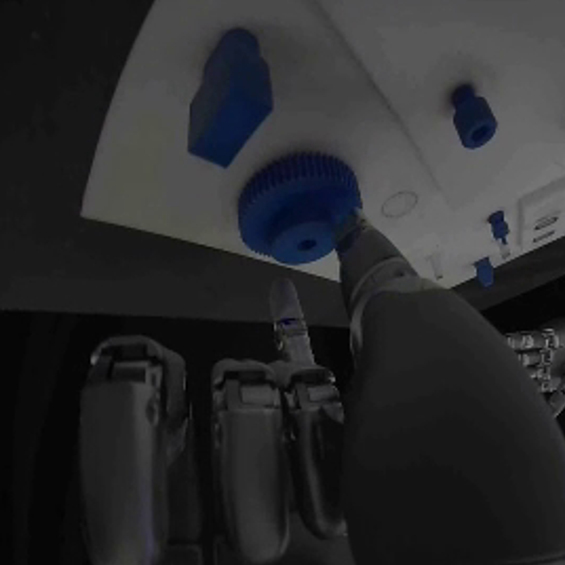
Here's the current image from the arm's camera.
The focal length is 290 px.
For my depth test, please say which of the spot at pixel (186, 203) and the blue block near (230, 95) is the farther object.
The spot at pixel (186, 203).
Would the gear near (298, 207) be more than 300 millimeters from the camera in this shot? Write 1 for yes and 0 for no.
0
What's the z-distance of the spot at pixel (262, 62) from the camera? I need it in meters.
0.068 meters from the camera.
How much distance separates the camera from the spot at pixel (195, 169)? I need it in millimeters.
The spot at pixel (195, 169) sits about 112 millimeters away.
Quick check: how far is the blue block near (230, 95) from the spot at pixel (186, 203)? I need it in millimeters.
The distance is about 74 millimeters.
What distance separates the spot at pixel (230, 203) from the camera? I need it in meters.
It's roughly 0.134 meters from the lens.
